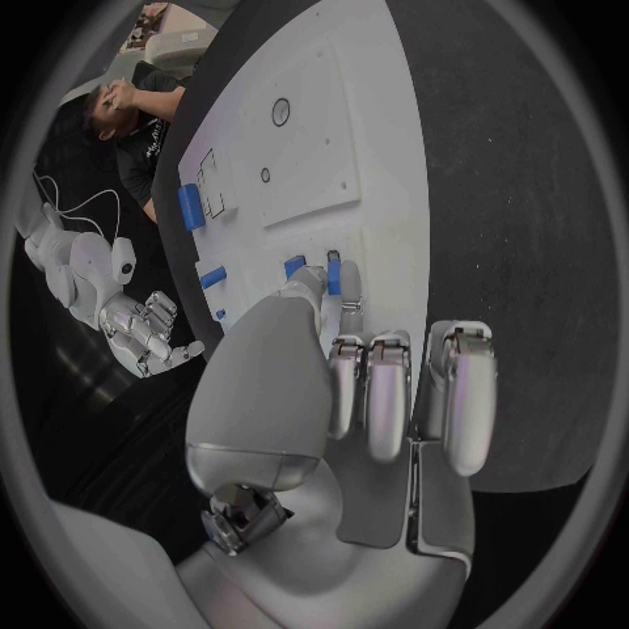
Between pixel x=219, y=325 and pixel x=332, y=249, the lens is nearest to pixel x=332, y=249.
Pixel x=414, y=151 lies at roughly 0.089 m from the camera.
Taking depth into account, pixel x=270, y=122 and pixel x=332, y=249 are 0.114 m apart.
